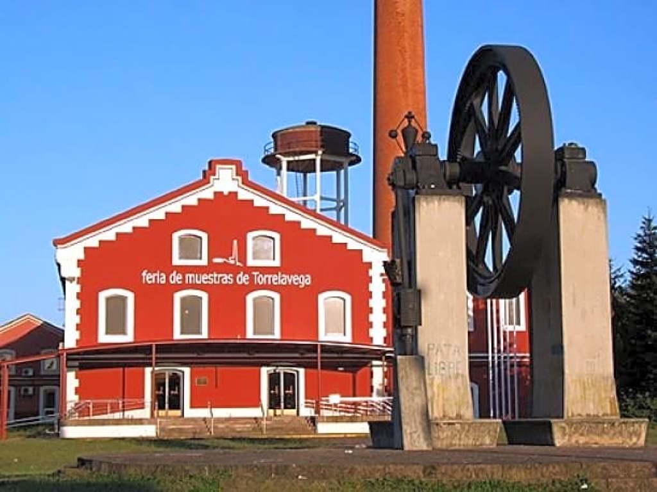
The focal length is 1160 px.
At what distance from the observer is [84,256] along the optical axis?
36.2 metres

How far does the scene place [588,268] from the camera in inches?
490

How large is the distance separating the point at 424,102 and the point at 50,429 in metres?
17.4

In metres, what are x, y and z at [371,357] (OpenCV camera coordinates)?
(1.40, 3.61, 37.50)

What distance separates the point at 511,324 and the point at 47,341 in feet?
74.7

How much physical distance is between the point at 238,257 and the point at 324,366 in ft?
14.7

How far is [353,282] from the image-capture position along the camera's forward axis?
1486 inches

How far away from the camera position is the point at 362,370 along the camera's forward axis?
37875mm

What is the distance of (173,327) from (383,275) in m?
6.91

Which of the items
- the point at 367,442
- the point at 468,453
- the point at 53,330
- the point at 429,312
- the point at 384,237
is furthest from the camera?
the point at 53,330

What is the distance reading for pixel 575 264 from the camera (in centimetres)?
1241

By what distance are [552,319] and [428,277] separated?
1.42 metres

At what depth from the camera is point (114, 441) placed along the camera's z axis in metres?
29.5

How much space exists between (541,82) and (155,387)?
25.7 metres

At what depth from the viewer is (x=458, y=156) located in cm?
1477

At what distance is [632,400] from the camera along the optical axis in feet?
115

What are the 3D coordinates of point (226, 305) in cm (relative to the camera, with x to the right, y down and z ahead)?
(-325, 191, 3694)

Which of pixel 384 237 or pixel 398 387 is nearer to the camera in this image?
pixel 398 387

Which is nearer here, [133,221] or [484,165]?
[484,165]

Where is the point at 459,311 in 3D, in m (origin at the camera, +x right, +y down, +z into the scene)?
(1.41, 0.71, 12.51)

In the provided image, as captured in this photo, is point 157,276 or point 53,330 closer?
point 157,276

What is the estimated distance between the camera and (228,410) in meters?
36.3

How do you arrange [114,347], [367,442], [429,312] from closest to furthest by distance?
1. [429,312]
2. [367,442]
3. [114,347]
